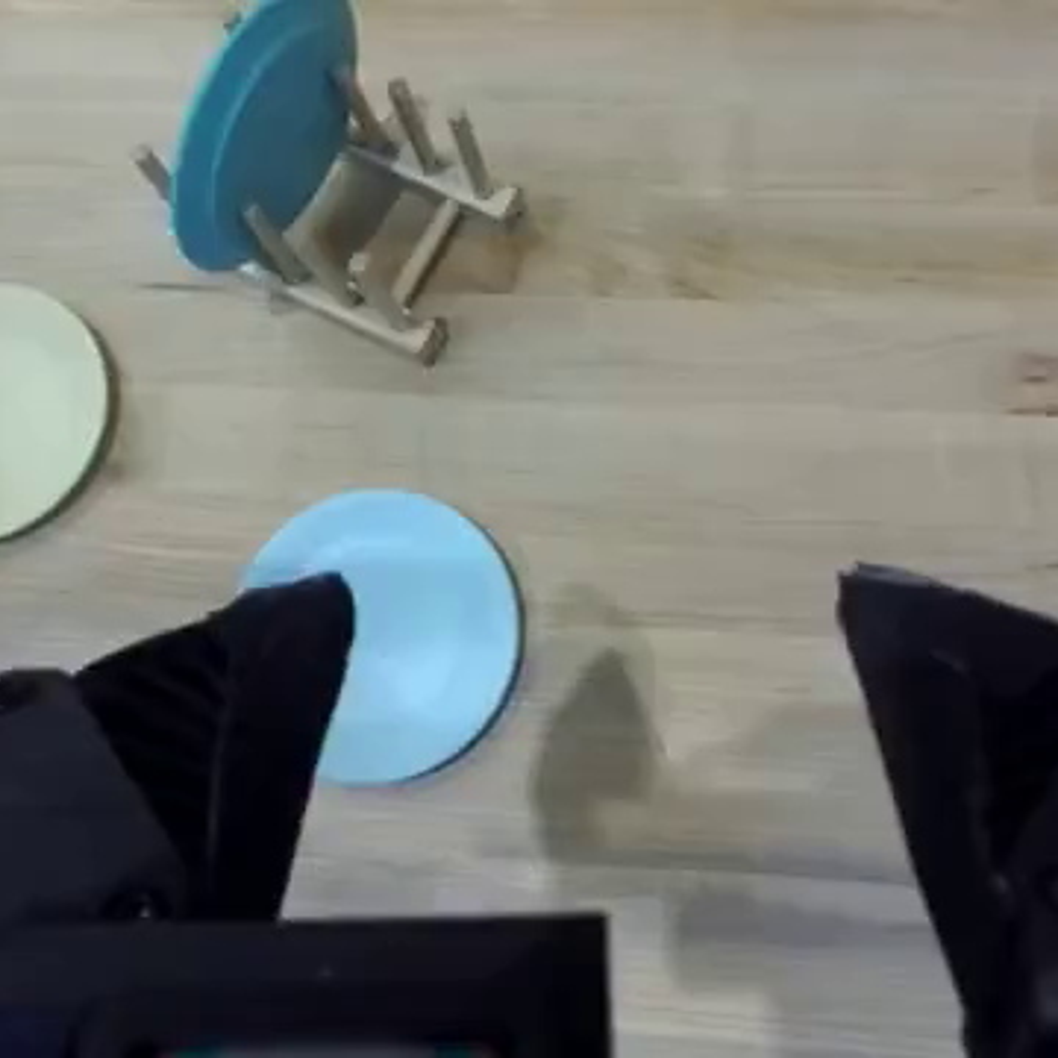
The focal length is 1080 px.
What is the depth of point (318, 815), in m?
0.412
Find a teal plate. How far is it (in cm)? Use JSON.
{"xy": [263, 124], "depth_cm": 37.8}
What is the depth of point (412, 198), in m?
0.466
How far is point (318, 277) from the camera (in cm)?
44.3
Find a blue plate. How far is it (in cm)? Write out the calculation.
Pixel: (383, 636)
Edges: (343, 494), (450, 762)
Size in the image = √((450 − 343)² + (762 − 494)²) = 289 px
Actual size ≈ 11.5 cm
Depth = focal length × actual size / size in the image = 1080 × 11.5 / 289 = 43.0 cm
